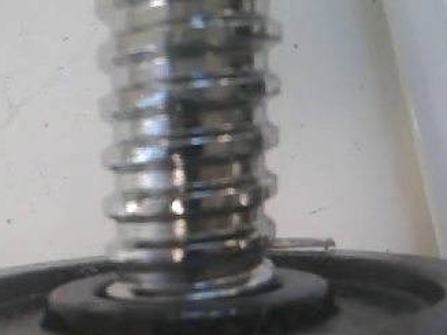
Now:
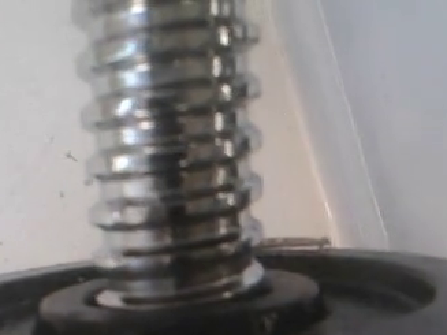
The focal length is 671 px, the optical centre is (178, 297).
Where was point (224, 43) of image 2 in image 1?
moved
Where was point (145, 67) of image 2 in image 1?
moved
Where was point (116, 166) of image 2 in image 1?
moved
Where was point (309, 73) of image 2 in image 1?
out of view
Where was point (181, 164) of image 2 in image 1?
moved
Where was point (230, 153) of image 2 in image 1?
moved
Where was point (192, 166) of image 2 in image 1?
moved
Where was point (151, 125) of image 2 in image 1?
moved
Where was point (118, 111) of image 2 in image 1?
moved
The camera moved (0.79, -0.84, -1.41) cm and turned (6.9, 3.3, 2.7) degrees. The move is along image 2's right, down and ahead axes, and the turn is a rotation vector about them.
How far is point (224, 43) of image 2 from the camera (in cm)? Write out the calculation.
Same point in image 1: it moved, so can't triangulate
Depth by eye ≈ 8.3 cm
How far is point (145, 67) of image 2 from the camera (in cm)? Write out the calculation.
Same point in image 1: it moved, so can't triangulate
Depth by eye ≈ 8.3 cm
